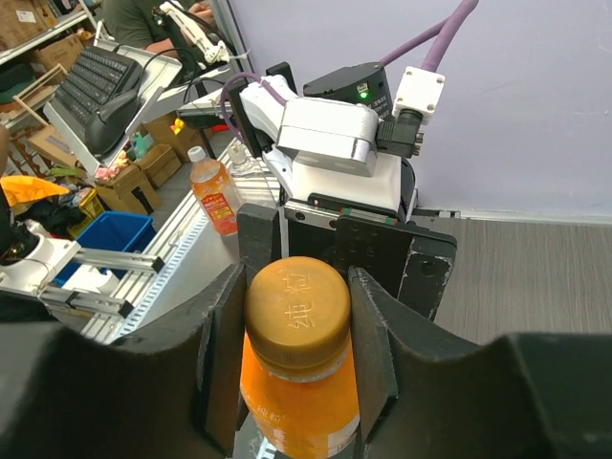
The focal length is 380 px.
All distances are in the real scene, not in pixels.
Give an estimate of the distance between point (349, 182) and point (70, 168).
113.6 in
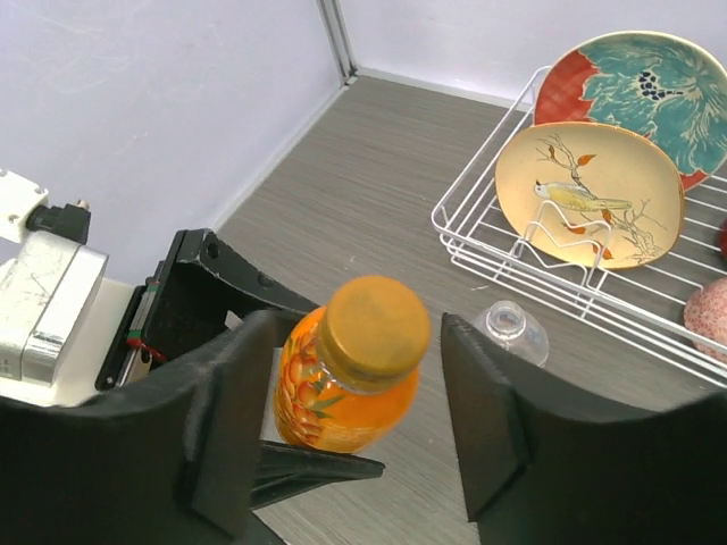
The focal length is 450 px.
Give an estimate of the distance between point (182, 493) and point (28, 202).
5.3 in
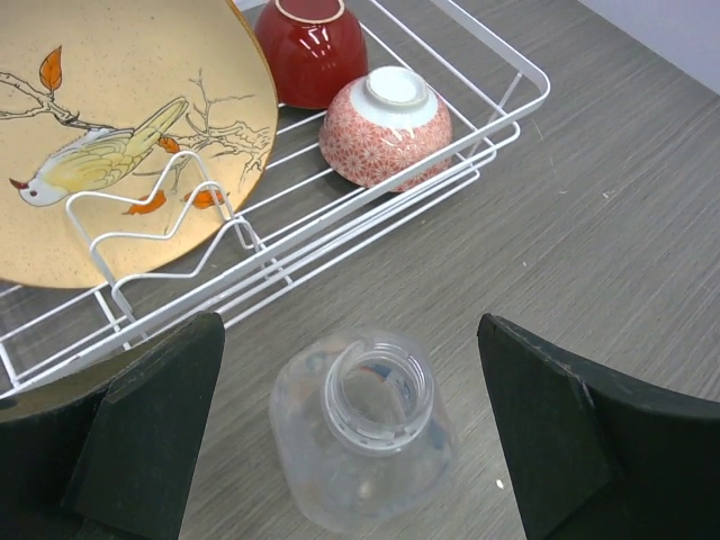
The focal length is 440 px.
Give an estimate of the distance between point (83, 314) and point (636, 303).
16.5 in
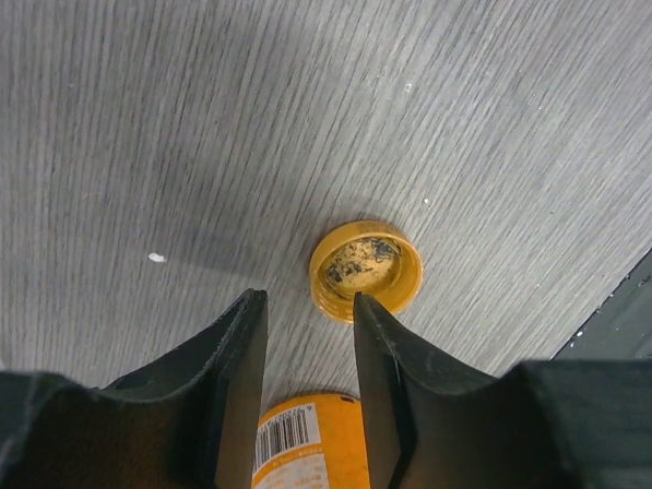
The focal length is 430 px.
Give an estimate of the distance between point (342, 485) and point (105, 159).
5.5 in
